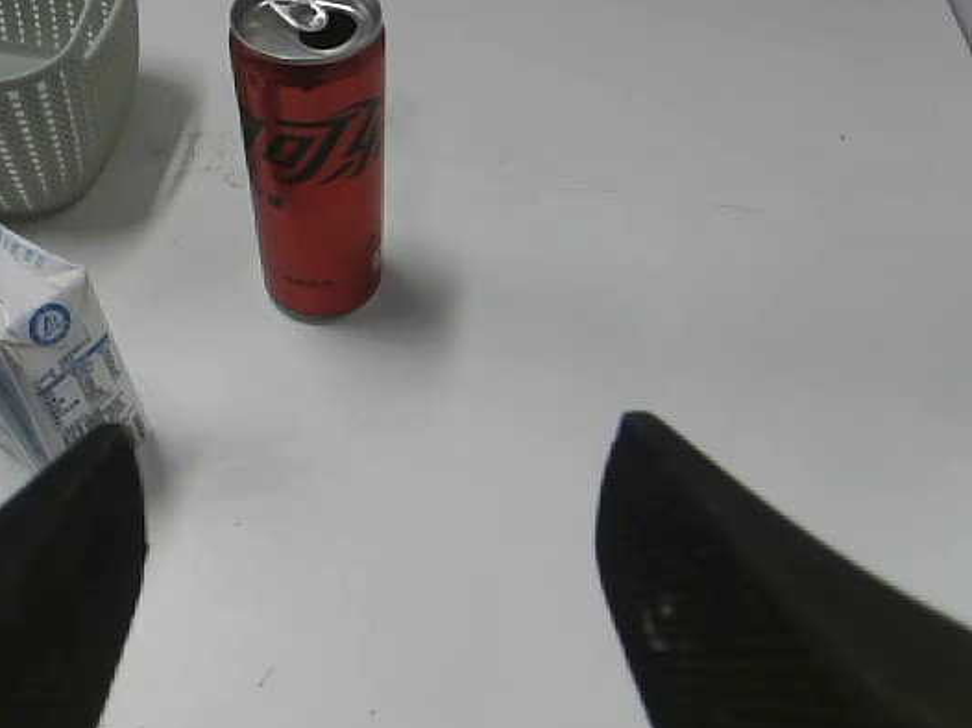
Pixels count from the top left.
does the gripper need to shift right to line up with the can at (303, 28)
no

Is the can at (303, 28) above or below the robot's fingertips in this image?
above

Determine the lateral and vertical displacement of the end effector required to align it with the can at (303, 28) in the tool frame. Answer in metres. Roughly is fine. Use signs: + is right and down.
[-0.02, -0.03]

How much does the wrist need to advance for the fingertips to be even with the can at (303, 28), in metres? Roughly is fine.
0.22

